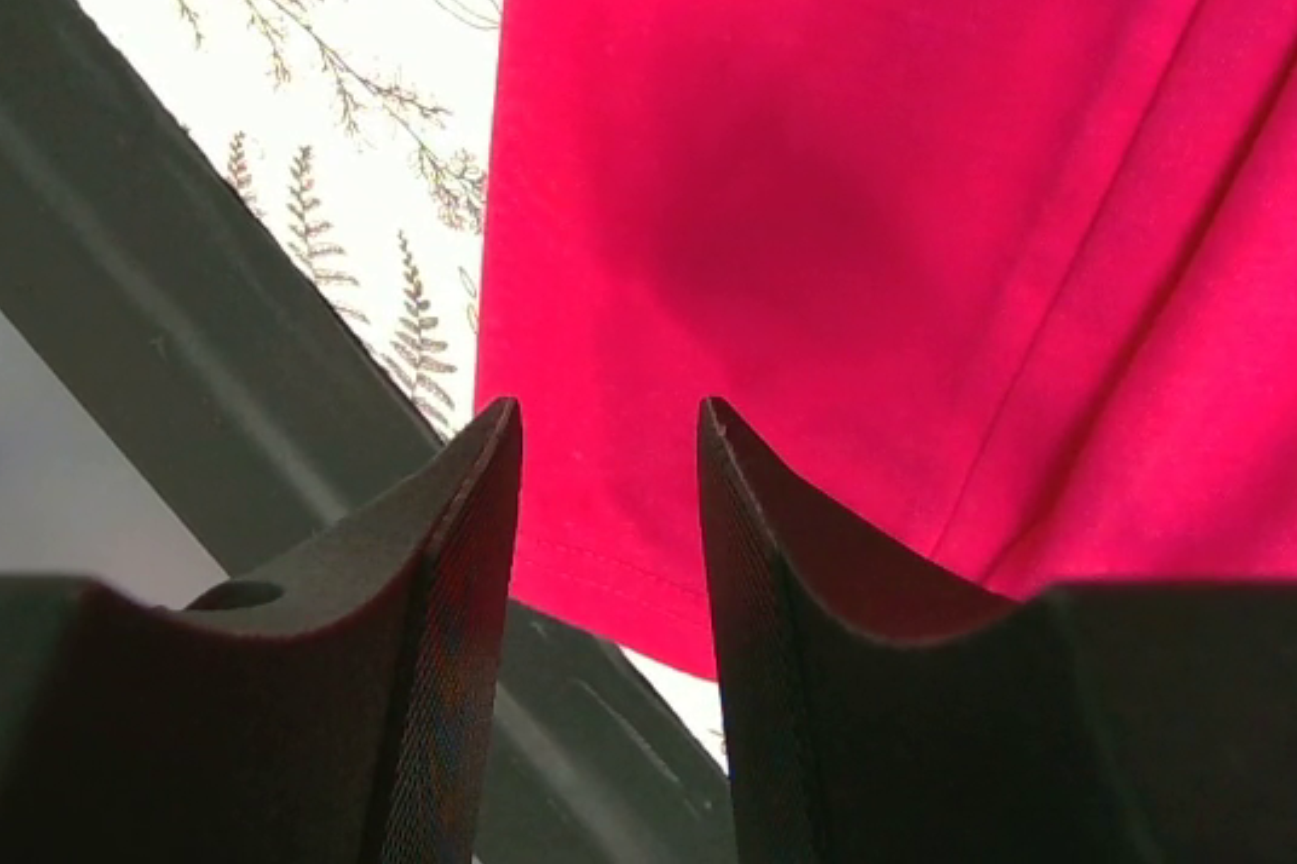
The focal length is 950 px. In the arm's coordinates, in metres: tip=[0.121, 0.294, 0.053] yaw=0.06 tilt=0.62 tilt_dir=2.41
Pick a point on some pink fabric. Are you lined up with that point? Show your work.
Pink fabric: at (944, 98)
Where the gripper would land if lowered vertically: (688, 333)
Gap right in the picture ≈ 0.039 m
Gap up in the picture ≈ 0.049 m
Picture right, in the arm's axes = (cos(yaw), sin(yaw)) = (cos(0.06), sin(0.06)) = (0.998, 0.060)
Picture up, in the arm's axes = (-sin(yaw), cos(yaw)) = (-0.060, 0.998)
Move = gap right · picture right + gap up · picture up = 0.039 · (0.998, 0.060) + 0.049 · (-0.060, 0.998) = (0.036, 0.051) m
Target = tip + move = (0.121, 0.294) + (0.036, 0.051) = (0.157, 0.345) m
Length of the move = √(0.036² + 0.051²) = 0.062 m
Lined up (within 0.02 m)? 0.062 ≥ 0.02, so no
